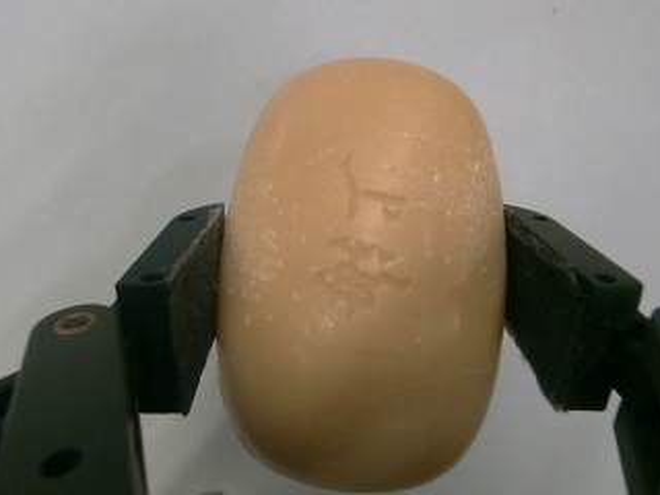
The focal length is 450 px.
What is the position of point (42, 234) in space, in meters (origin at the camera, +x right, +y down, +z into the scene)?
(-0.094, -0.004, 0.145)

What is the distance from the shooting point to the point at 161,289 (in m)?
0.069

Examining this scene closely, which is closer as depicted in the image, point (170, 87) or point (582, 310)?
point (582, 310)

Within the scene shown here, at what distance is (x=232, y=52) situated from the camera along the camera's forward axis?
0.524 feet

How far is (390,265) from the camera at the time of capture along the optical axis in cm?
7.4

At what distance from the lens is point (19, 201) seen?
14.6 cm

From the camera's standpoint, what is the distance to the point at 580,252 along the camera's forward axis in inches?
3.15

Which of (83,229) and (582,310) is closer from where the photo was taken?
(582,310)

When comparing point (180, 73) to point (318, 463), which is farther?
point (180, 73)

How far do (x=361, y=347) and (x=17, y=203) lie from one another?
0.440 ft

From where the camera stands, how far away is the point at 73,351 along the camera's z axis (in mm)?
65

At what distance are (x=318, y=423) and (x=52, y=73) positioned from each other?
0.154 metres

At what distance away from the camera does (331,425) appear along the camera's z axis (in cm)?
7.4

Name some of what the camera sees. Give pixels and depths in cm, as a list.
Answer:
- tan soap bar (361,279): 7.4 cm

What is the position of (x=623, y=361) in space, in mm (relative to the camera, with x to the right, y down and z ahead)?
(48, 19, 72)

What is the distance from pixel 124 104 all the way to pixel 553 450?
0.182 meters

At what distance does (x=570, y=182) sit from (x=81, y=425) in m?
0.159

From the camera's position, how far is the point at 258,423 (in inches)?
3.06
